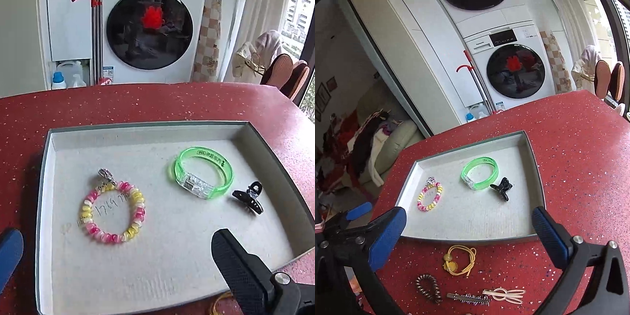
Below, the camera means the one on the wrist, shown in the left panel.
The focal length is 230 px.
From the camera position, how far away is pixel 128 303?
160mm

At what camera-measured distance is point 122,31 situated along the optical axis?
1068 millimetres

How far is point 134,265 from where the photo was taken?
7.28 inches

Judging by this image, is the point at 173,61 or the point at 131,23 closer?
the point at 131,23

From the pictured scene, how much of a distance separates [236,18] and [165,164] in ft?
5.037

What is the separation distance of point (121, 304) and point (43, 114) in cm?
30.0

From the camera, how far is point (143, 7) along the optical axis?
998 mm

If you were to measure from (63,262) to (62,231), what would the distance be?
0.104 ft

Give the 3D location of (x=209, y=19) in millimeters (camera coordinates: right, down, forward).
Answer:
(362, -847, 1195)

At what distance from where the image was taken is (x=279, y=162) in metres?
0.275

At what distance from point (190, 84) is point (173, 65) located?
3.030ft

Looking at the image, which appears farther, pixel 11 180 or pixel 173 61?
pixel 173 61

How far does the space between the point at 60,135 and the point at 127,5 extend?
1.041 m

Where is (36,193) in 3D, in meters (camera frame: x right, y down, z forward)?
(-0.134, 0.041, 0.224)

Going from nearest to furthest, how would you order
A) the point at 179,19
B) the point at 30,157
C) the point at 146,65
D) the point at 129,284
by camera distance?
the point at 129,284
the point at 30,157
the point at 179,19
the point at 146,65

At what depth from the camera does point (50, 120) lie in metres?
0.318

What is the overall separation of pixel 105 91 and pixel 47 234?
295 mm

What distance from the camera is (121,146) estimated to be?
0.957ft

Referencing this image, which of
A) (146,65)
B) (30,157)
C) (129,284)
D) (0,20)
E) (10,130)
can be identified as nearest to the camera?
(129,284)

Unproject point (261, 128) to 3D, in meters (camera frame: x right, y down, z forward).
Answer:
(0.200, -0.054, 0.396)

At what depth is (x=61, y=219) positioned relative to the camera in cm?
20.4

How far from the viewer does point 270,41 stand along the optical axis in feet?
2.939

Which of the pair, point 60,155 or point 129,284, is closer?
point 129,284
